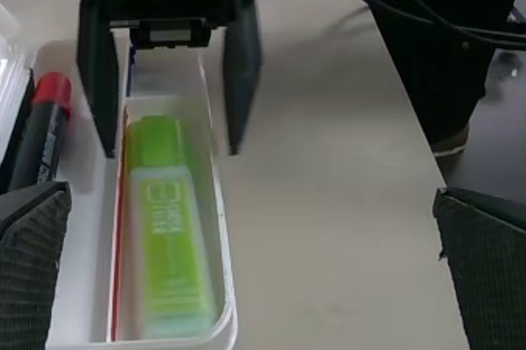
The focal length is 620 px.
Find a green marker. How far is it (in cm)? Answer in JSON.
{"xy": [175, 307], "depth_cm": 19.5}
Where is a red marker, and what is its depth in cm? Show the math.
Pixel: (36, 161)
Edges: (26, 129), (62, 138)
Span in pixels = sqrt((62 - 26)^2 + (138 - 129)^2) = 37 px
Real span: about 1.5 cm
Distance from the camera = focal length * real span / span in pixels = 620 * 1.5 / 37 = 25.1 cm
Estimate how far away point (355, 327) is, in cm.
20.0
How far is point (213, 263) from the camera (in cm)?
21.5
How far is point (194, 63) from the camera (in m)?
0.33
